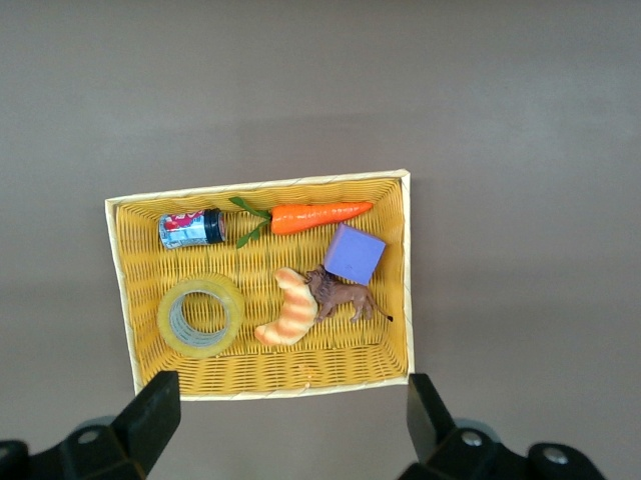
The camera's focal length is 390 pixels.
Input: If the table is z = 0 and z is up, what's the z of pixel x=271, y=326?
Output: It's 17 millimeters up.
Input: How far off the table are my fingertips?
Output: The drop is 403 millimeters.
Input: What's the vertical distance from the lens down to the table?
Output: The camera is at 558 millimeters.
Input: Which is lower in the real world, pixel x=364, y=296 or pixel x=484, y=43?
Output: It's pixel x=484, y=43.
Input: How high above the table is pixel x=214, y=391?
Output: Its height is 48 millimeters.
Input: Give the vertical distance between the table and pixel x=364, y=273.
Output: It's 60 millimeters up.
